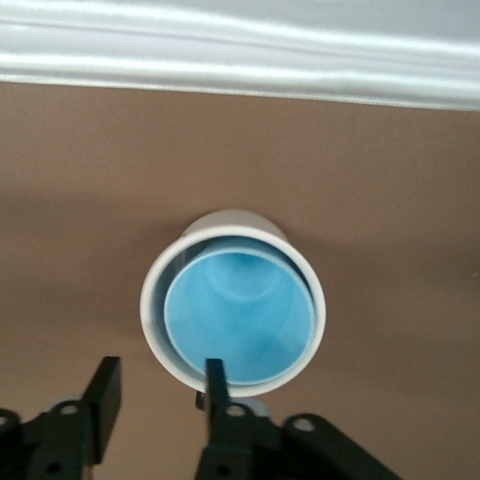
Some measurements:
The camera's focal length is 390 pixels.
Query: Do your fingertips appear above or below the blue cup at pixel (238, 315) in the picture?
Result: below
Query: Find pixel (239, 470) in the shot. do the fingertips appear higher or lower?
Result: higher
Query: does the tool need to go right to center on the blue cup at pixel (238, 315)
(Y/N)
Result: Y
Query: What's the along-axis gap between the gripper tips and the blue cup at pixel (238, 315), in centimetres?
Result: 10.0 centimetres
